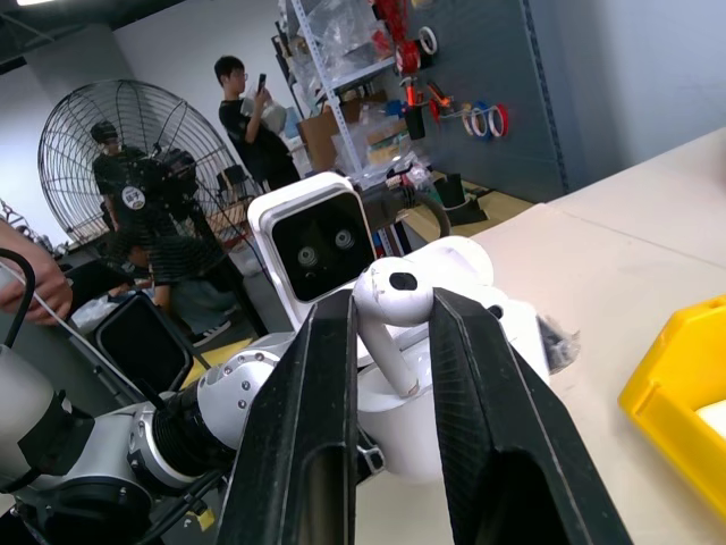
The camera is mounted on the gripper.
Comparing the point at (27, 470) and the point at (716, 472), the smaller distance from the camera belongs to the point at (716, 472).
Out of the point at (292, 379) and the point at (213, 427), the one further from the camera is the point at (213, 427).
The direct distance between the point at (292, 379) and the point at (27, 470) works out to 259 mm.
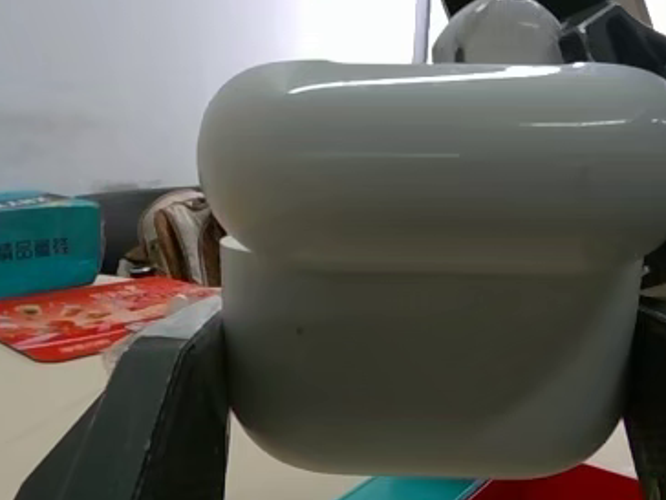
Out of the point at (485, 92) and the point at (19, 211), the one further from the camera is the point at (19, 211).
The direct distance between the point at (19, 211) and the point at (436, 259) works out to 782 mm.
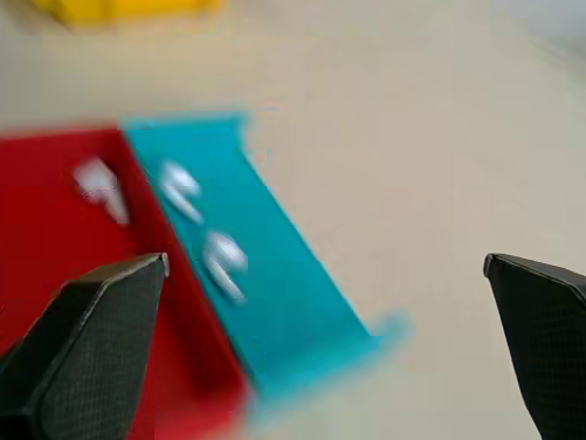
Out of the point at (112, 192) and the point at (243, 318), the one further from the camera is the point at (112, 192).
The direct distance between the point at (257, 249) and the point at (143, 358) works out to 145 mm.
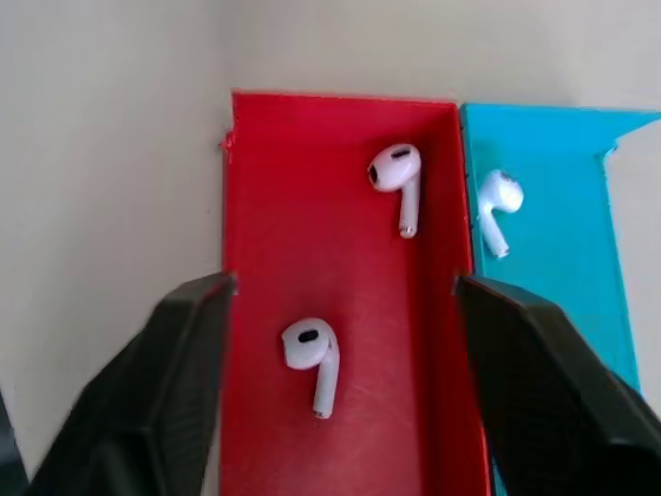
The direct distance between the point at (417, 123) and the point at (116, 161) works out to 114 mm.
